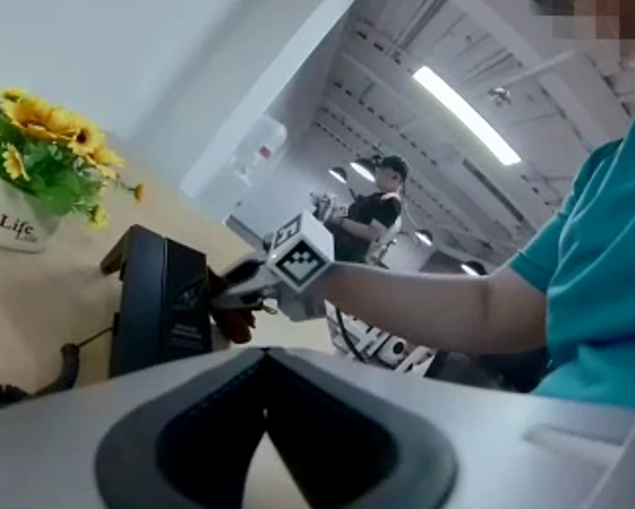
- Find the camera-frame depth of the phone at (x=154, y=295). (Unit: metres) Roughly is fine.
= 0.29
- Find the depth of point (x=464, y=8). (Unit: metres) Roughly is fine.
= 1.45
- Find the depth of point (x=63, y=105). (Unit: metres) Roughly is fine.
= 0.57
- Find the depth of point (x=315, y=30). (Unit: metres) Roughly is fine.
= 1.31
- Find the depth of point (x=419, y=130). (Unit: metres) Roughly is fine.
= 3.87
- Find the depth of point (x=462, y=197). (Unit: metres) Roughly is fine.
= 4.61
